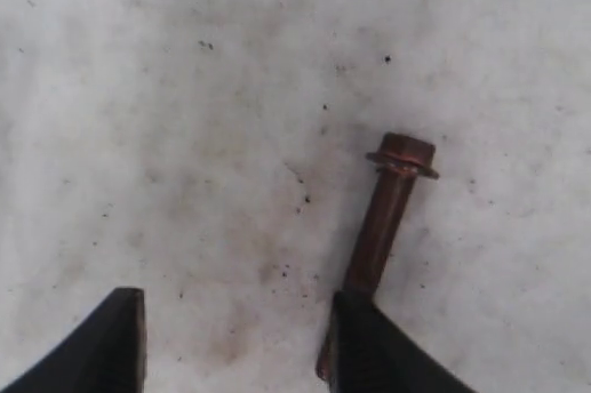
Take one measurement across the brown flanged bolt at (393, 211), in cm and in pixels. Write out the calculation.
Real size ≈ 4.1 cm
Opposite edges: (381, 276), (408, 137)
Size in the image = √((408 − 381)² + (276 − 137)²) = 142 px
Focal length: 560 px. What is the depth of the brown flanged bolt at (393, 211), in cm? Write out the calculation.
Distance = focal length × real size ÷ size in the image = 560 × 4.1 ÷ 142 = 16.2 cm
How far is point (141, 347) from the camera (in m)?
0.116
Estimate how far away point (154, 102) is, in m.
0.192
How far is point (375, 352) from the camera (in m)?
0.091
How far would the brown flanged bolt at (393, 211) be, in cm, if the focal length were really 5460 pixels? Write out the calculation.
Distance = focal length × real size ÷ size in the image = 5460 × 4.1 ÷ 142 = 157.6 cm
